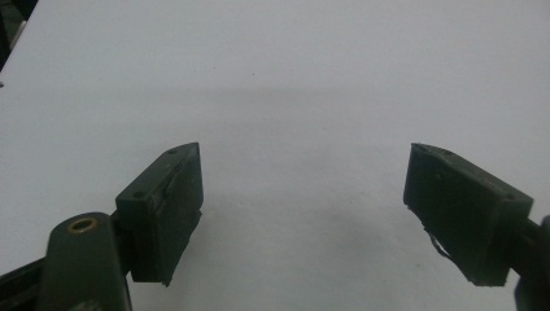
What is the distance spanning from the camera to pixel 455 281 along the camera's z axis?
112 mm

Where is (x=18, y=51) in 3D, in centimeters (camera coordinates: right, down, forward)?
(-13.7, -5.6, 14.9)

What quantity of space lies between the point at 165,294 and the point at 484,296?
0.373 feet

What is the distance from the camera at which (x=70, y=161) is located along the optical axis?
0.405 feet

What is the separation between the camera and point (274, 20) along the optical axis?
6.95 inches

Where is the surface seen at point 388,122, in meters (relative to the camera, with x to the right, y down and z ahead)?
(0.059, -0.017, 0.146)

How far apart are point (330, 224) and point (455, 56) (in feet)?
0.461

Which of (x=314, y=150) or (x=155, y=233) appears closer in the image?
(x=155, y=233)

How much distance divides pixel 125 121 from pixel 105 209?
44 mm

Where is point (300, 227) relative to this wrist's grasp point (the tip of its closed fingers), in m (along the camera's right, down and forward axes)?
(0.001, 0.028, 0.006)

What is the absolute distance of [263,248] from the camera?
0.113m

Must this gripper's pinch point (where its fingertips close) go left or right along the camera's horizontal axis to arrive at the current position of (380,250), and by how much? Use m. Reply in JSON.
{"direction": "right", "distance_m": 0.034}

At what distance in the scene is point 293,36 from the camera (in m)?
0.171

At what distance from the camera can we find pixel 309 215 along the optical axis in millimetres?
120

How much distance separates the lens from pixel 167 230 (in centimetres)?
7.0

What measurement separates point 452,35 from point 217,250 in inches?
7.73

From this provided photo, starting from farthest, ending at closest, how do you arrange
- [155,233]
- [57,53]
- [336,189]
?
[57,53] → [336,189] → [155,233]

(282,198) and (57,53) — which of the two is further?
(57,53)

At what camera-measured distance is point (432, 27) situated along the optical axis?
0.612ft

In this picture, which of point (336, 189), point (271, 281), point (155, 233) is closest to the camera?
point (155, 233)

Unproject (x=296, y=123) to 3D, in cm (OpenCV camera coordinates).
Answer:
(1.1, -1.6, 14.2)

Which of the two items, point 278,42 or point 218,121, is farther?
point 278,42

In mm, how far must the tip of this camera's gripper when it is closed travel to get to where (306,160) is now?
22

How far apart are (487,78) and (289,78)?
0.396 ft

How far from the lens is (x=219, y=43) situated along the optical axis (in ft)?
0.536

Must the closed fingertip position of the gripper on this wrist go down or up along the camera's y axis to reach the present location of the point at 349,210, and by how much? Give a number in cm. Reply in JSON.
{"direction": "down", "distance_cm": 2.2}

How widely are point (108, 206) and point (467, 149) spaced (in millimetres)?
171
